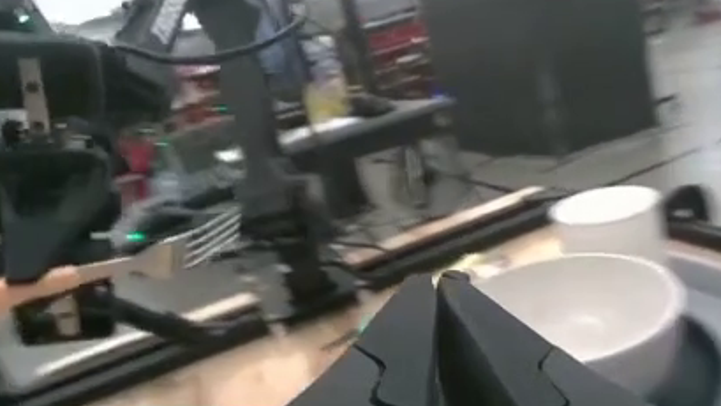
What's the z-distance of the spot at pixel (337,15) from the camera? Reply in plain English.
The estimated depth of the spot at pixel (337,15) from the camera is 155.7 cm.

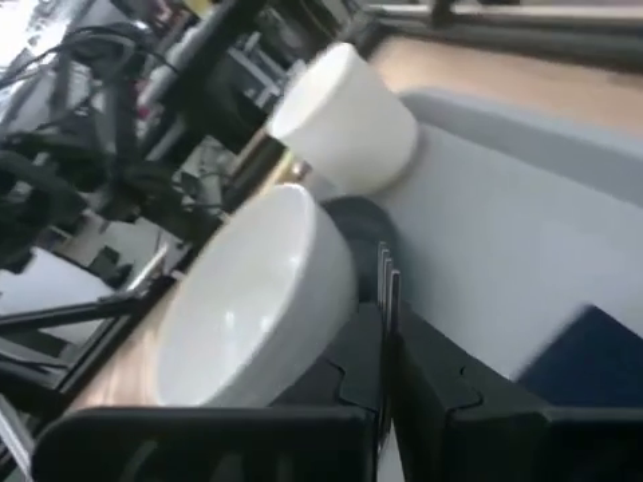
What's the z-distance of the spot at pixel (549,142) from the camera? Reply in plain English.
The estimated depth of the spot at pixel (549,142) from the camera is 22.0 cm.

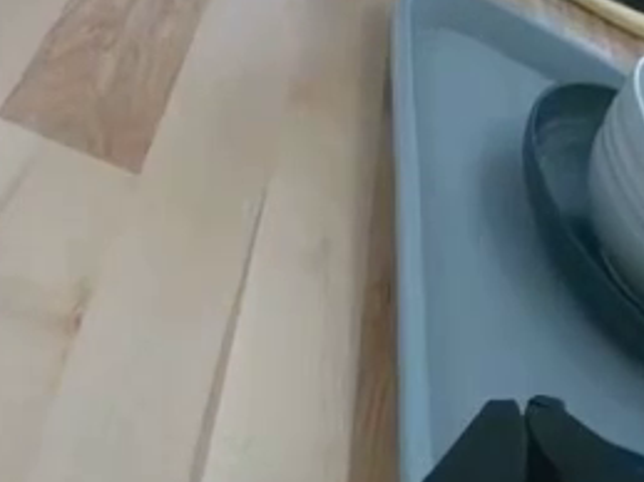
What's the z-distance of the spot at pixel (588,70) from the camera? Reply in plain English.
The estimated depth of the spot at pixel (588,70) from the camera is 47.9 cm.

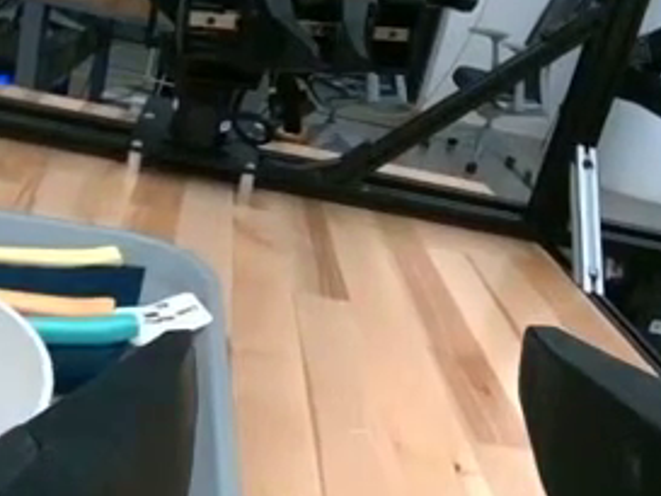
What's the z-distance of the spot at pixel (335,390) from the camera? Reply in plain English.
The estimated depth of the spot at pixel (335,390) from the camera is 46.3 cm.

